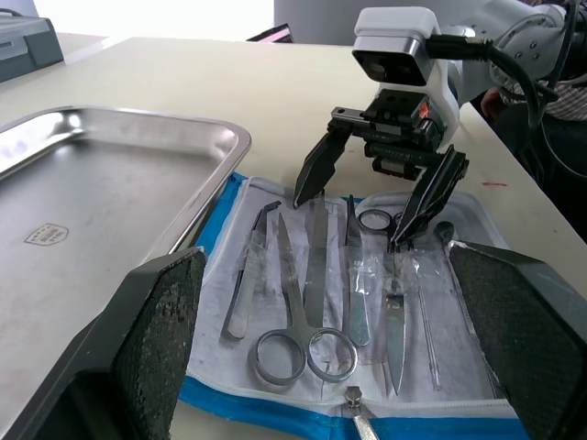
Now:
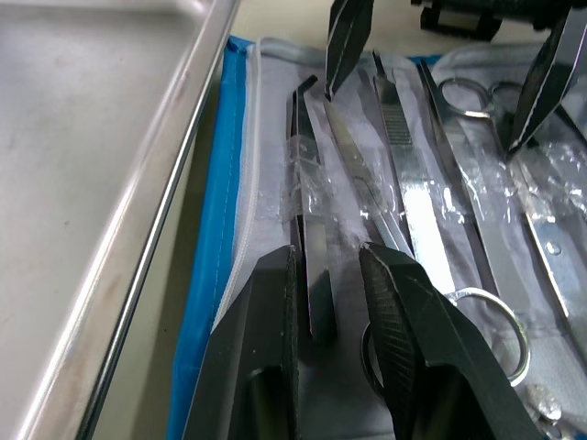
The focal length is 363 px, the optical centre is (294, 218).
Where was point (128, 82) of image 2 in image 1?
[167, 194]
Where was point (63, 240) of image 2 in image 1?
[104, 278]
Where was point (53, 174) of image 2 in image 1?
[108, 242]
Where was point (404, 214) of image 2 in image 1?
[306, 283]
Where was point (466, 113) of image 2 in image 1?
[372, 231]
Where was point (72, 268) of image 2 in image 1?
[105, 293]
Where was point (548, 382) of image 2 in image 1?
[363, 383]
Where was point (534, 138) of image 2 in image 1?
[409, 250]
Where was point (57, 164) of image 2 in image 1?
[111, 236]
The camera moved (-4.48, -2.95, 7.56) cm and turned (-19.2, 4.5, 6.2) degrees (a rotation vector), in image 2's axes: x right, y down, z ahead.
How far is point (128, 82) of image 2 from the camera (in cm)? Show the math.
In image 1: (167, 194)
Lens distortion: small
Corrected for the turn = (167, 194) rotated by (19.2, -4.5, -6.2) degrees = (113, 79)
Shift in x = 113 - 128 = -15 px
Pixels from centre = 113 - 294 = -181 px
Depth = (focal length × move right - pixels from centre × move ahead) / shift = (363 × (-4.48) - (-181) × 7.56) / (-15) = (-1626.24 - (-1368.36)) / (-15) = -257.88 / (-15) = 17.2 cm
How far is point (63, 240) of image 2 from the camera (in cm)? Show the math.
In image 1: (104, 278)
Lens distortion: small
Corrected for the turn = (104, 278) rotated by (19.2, -4.5, -6.2) degrees = (69, 178)
Shift in y = 178 - 240 = -62 px
Pixels from centre = 178 - 218 = -40 px
Depth = (focal length × move down - pixels from centre × move ahead) / shift = (363 × (-2.95) - (-40) × 7.56) / (-62) = (-1070.85 - (-302.4)) / (-62) = -768.45 / (-62) = 12.4 cm
